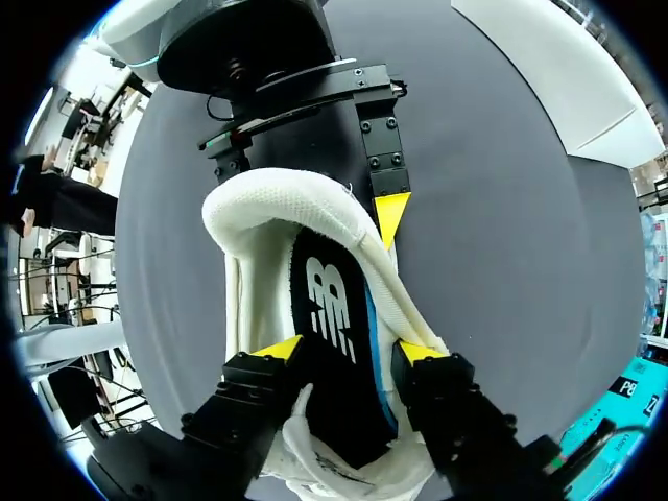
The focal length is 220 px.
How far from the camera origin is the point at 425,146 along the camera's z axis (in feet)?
0.523

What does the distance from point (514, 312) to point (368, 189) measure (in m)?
0.162

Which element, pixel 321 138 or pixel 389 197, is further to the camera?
pixel 321 138

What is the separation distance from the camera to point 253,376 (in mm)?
69

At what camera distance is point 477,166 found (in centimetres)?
15.4

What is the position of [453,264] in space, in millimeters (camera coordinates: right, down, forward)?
(79, 6, 154)

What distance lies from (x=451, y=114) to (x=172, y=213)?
311mm

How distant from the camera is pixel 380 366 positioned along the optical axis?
0.101 metres

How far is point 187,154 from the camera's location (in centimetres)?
19.0

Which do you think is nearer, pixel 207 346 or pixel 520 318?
pixel 520 318

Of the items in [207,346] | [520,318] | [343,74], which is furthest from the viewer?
[207,346]

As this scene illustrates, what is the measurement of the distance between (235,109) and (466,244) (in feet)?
0.620

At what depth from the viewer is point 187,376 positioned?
178 millimetres

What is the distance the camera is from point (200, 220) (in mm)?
180

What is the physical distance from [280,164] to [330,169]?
0.046m

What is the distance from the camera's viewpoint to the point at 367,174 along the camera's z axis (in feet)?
0.536

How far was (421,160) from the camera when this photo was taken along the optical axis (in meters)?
0.159

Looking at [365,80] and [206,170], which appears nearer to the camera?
[365,80]

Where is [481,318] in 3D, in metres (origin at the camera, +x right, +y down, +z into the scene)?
(0.107, 0.050, 0.149)

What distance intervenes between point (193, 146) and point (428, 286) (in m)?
0.294

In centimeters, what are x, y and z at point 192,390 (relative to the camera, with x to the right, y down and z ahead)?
(-19.0, 16.2, 17.6)

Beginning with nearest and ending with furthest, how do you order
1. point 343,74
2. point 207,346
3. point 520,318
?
point 343,74 → point 520,318 → point 207,346

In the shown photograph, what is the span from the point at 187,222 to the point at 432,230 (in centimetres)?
23.6
